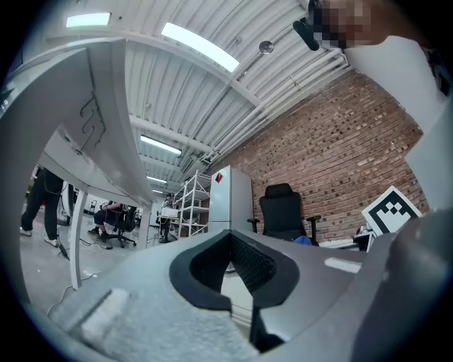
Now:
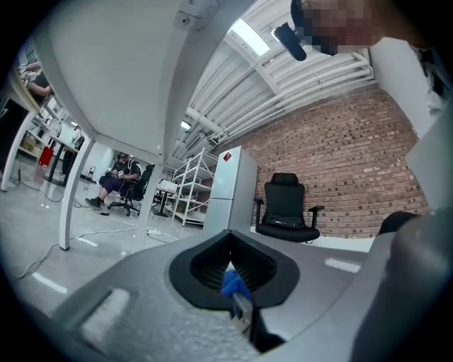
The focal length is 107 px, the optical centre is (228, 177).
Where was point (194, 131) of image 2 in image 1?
[186, 155]
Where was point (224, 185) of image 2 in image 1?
[219, 207]
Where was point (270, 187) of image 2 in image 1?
[265, 202]
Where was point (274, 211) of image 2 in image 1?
[272, 227]
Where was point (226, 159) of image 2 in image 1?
[218, 180]
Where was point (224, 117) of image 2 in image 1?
[211, 137]
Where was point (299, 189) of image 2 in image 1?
[295, 199]
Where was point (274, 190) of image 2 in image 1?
[270, 204]
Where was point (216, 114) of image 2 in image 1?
[203, 136]
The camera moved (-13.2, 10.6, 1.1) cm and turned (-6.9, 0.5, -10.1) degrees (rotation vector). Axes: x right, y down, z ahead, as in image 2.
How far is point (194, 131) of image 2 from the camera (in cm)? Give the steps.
In image 1: (186, 155)
Lens distortion: small
With the camera's turn undone = (186, 155) rotated by (6.9, -0.5, 10.1) degrees = (189, 134)
Disparity in x = 189 - 194 = -5 px, too small to triangulate
Estimated depth ≈ 349.2 cm
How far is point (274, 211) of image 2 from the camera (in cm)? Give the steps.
In image 1: (272, 227)
Lens distortion: small
With the camera's turn undone = (272, 227) rotated by (6.9, -0.5, 10.1) degrees = (261, 218)
Disparity in x = 261 - 274 = -13 px
Pixels from centre = 261 - 228 = 33 px
Depth = (focal length · move right - pixels from centre · move ahead) / disparity = (107 · (-13.2) - 33 · 1.1) / (-13) = (-1412.4 - 36.3) / (-13) = -1448.7 / (-13) = 111.4 cm
